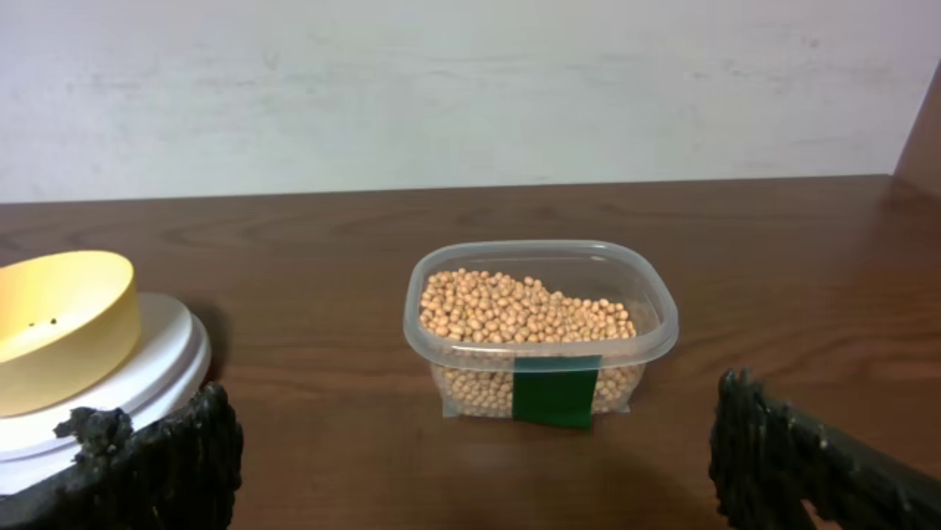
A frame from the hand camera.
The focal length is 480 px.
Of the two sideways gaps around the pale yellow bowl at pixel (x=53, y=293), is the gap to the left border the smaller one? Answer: yes
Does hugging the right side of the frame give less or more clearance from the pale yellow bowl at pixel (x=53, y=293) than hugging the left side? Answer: more
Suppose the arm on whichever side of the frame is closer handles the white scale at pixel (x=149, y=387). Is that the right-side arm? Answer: no
